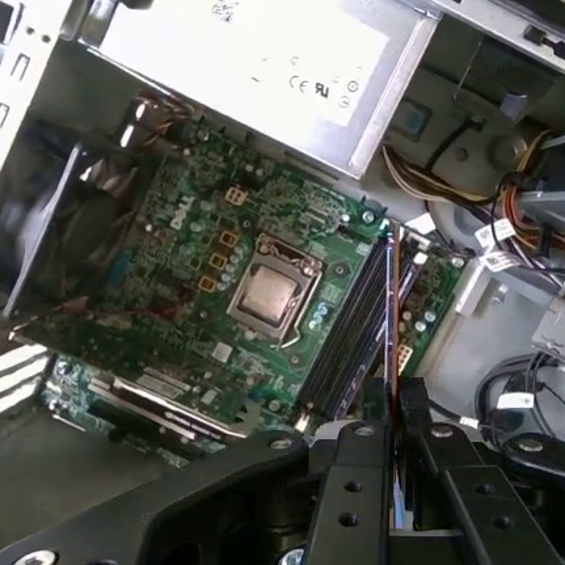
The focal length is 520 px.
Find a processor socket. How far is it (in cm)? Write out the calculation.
Position in the image: (274, 290)
Edge pixels: (253, 328), (293, 248)
Apparent size = √((293 − 253)² + (328 − 248)²) = 89 px
Real size ≈ 6.7 cm
Depth = focal length × real size / apparent size = 520 × 6.7 / 89 = 39.1 cm
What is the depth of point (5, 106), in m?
0.215
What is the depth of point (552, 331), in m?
0.337
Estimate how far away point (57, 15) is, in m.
0.211
